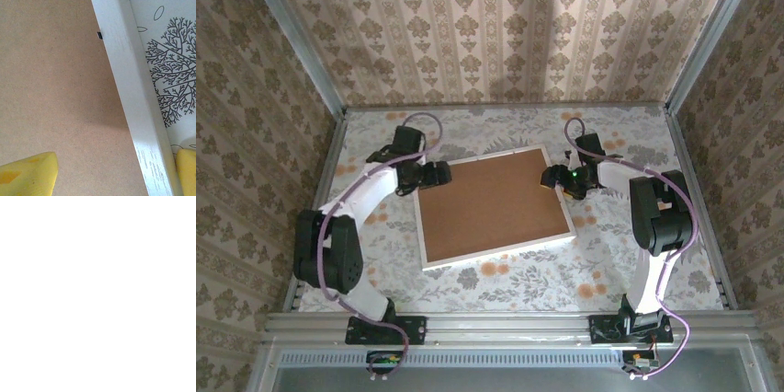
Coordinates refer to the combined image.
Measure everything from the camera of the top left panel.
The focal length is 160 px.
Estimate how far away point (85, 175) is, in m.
0.144
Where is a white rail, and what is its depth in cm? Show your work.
Location: (134, 102)
Edge pixels: (121, 102), (154, 92)
Span in the image = √((154 − 121)² + (102 − 92)²) = 34 px
True span ≈ 1.9 cm
Distance from the camera = focal length × true span ÷ span in the image = 160 × 1.9 ÷ 34 = 8.9 cm
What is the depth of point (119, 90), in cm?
9.2
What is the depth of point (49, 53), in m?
0.136
